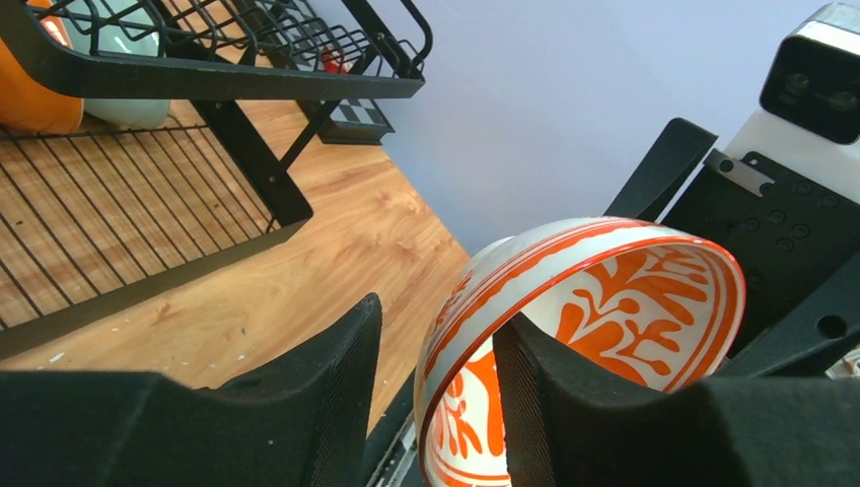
The gap from the gripper tips to the orange-patterned bowl at pixel <622, 284> is around 0.070 m.
